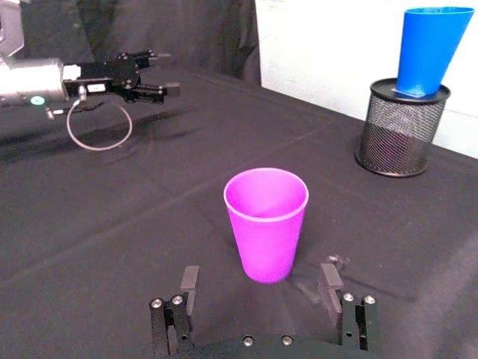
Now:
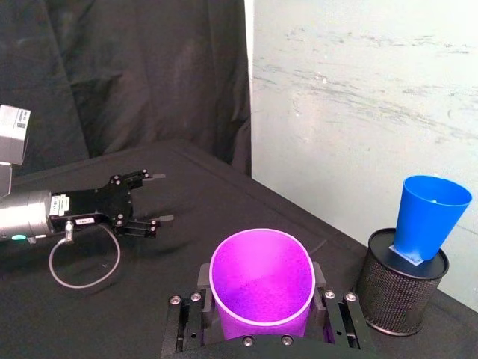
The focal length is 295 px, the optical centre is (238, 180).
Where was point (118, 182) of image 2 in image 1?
[125, 58]
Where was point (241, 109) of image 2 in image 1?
[249, 35]
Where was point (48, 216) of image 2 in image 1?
[62, 80]
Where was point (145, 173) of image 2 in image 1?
[150, 52]
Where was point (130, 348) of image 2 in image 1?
[144, 193]
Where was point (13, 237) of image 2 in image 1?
[32, 99]
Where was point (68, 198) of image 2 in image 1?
[79, 67]
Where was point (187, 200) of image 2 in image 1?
[196, 102]
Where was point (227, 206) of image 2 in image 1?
[235, 104]
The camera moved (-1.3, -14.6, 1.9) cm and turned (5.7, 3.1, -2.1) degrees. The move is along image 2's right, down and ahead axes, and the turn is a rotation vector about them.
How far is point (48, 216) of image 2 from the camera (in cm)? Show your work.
Same point in image 1: (62, 80)
Lens distortion: small
Without the rotation = (62, 80) rotated by (-5.7, -3.1, 2.1) degrees = (49, 102)
Shift in y = 102 - 216 = -114 px
Pixels from centre = 102 - 180 = -78 px
Depth = (focal length * move down - pixels from centre * move ahead) / shift = (295 * (-14.6) - (-78) * 1.9) / (-114) = (-4307 - (-148.2)) / (-114) = -4158.8 / (-114) = 36.5 cm
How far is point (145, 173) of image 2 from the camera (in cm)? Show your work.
Same point in image 1: (150, 52)
Lens distortion: small
Without the rotation = (150, 52) rotated by (-5.7, -3.1, 2.1) degrees = (140, 80)
Shift in y = 80 - 173 = -93 px
Pixels from centre = 80 - 180 = -100 px
Depth = (focal length * move down - pixels from centre * move ahead) / shift = (295 * (-14.6) - (-100) * 1.9) / (-93) = (-4307 - (-190)) / (-93) = -4117 / (-93) = 44.3 cm
